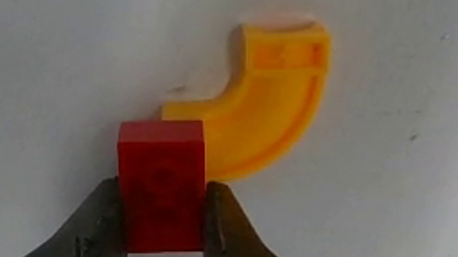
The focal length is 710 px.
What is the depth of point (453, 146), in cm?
15.0
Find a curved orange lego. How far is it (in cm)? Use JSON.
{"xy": [266, 99], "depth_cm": 14.2}
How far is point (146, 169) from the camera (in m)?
0.13
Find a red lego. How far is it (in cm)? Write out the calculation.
Pixel: (162, 184)
Opposite edges: (161, 121), (161, 250)
Span in the image = 250 − 121 = 129 px
Real span ≈ 2.5 cm
Depth = focal length × real span ÷ span in the image = 710 × 2.5 ÷ 129 = 13.8 cm
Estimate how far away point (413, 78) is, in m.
0.14
